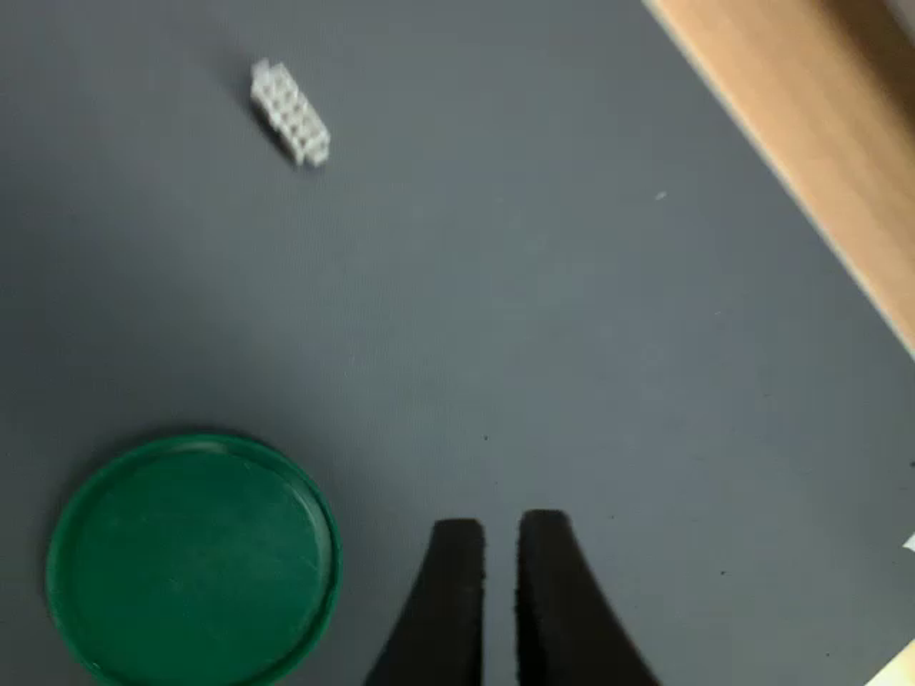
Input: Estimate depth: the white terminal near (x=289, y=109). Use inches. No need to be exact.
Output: 10 in.
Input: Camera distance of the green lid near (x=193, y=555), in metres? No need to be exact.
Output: The camera is 0.27 m from the green lid near (x=193, y=555).
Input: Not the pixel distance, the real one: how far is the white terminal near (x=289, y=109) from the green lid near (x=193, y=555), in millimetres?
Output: approx 140 mm
